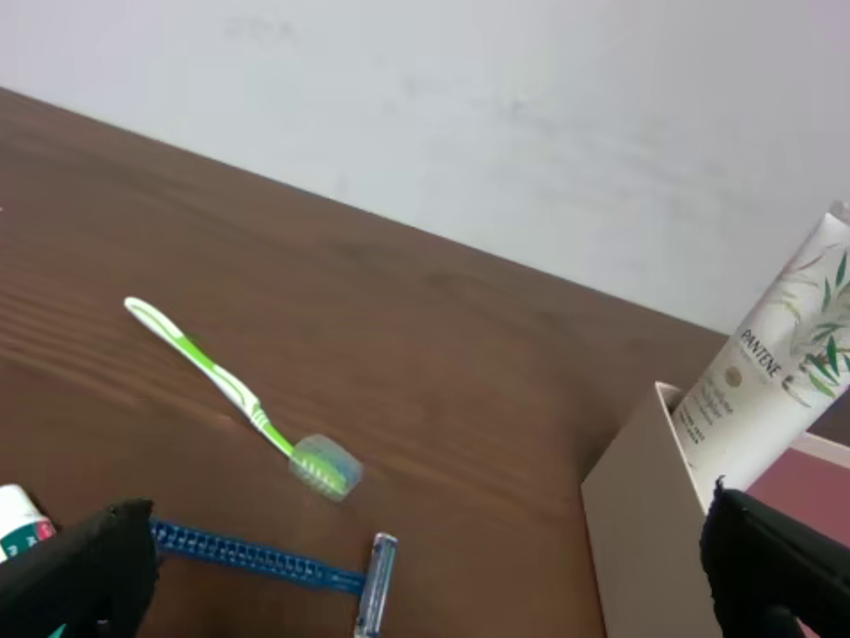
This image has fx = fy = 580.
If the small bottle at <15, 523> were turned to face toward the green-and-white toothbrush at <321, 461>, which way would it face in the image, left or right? right
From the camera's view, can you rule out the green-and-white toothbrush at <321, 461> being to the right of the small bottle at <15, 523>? no
